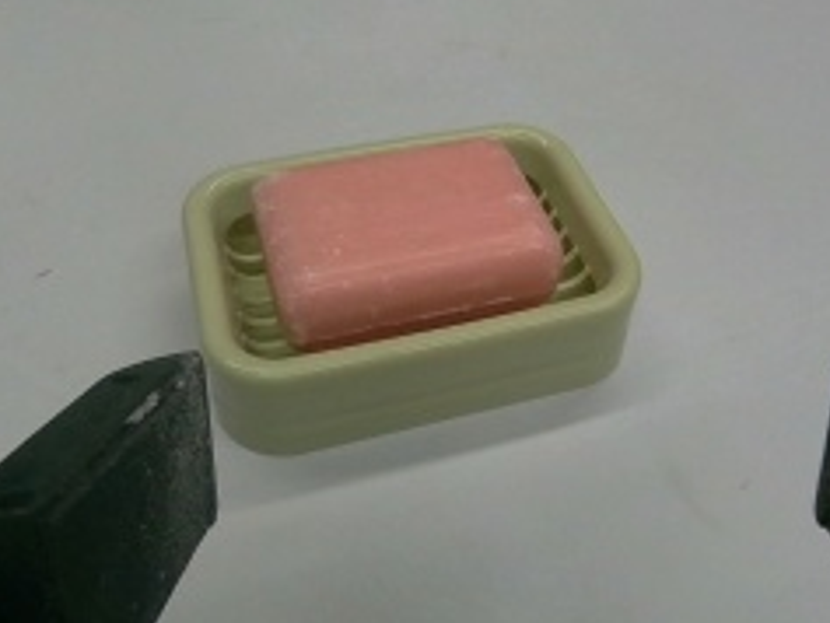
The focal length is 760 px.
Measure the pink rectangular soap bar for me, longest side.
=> 7.5 centimeters
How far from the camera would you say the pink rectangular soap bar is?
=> 19.6 centimeters
